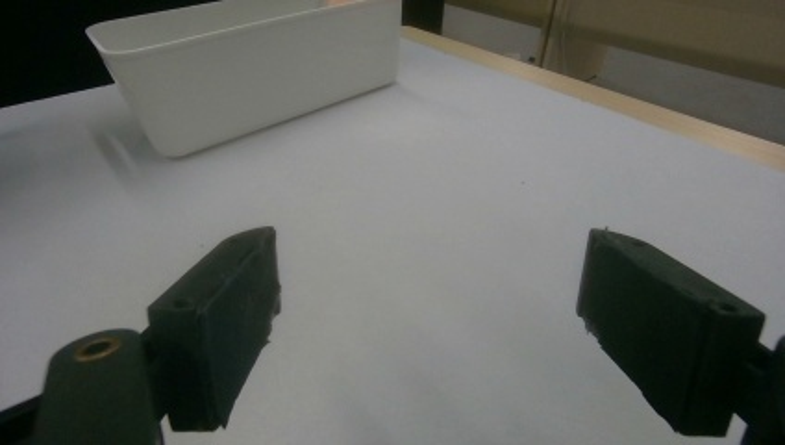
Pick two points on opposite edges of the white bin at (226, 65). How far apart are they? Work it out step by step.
True size: about 25.5 cm
Edge pixels: (122, 92), (397, 43)
Size in the image = sqrt((397 - 122)^2 + (92 - 43)^2) = 279 px
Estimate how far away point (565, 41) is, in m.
1.758
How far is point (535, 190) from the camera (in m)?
0.309
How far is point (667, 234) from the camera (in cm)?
27.0
